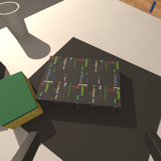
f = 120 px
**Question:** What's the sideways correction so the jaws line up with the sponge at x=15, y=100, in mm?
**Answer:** 155 millimetres left

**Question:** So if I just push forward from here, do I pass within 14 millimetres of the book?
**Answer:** No

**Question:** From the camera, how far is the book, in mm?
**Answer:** 269 millimetres

